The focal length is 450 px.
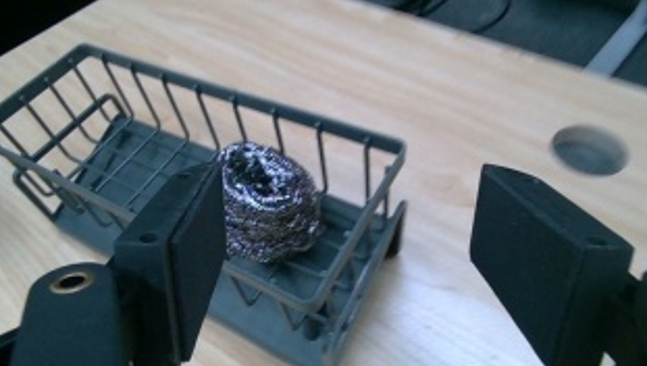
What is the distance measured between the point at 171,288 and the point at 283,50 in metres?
0.393

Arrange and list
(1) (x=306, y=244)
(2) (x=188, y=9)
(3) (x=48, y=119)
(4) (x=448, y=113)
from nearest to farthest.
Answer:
(1) (x=306, y=244) < (4) (x=448, y=113) < (3) (x=48, y=119) < (2) (x=188, y=9)

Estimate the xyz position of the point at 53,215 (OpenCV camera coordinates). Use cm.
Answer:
(-19.0, 2.3, 31.3)

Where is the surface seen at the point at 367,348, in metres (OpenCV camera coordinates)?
(0.024, 0.092, 0.254)

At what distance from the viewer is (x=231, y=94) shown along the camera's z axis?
0.246 m

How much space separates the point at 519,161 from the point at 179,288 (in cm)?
30.3

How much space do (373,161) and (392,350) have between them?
0.139m

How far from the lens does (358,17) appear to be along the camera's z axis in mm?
459

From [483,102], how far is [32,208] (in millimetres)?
365

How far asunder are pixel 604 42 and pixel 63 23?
4.628 ft

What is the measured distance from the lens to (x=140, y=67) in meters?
0.274

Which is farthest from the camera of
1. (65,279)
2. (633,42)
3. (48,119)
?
(633,42)

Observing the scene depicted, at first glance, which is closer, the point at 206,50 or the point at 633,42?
the point at 206,50

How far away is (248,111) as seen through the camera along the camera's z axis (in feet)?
1.268

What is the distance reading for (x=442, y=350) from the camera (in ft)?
0.818

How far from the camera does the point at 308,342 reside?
0.241 metres

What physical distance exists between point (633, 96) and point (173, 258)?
395 mm

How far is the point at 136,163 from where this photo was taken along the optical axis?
0.310m

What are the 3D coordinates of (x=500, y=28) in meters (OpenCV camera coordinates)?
(0.555, -0.488, 1.427)

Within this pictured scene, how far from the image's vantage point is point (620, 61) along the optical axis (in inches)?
49.56

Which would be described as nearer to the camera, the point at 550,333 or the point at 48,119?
the point at 550,333

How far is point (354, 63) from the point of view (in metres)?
0.413

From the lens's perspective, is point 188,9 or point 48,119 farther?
point 188,9
